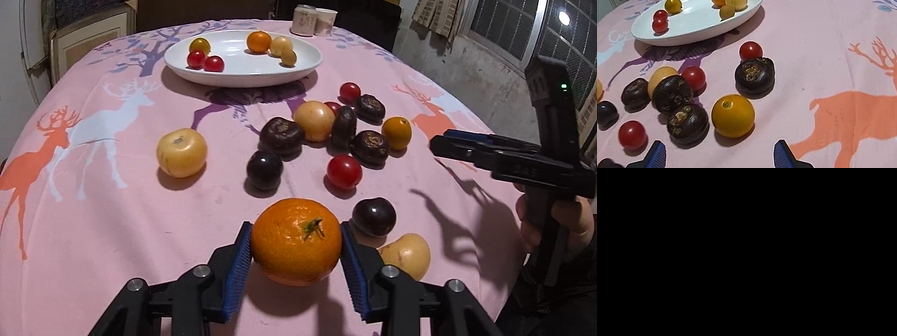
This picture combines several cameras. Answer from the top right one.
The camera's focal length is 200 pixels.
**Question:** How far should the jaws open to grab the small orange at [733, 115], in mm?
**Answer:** 37

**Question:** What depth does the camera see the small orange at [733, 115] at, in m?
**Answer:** 0.163

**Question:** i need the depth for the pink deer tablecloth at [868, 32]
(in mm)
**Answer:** 248

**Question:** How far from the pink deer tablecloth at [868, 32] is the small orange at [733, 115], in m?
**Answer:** 0.261

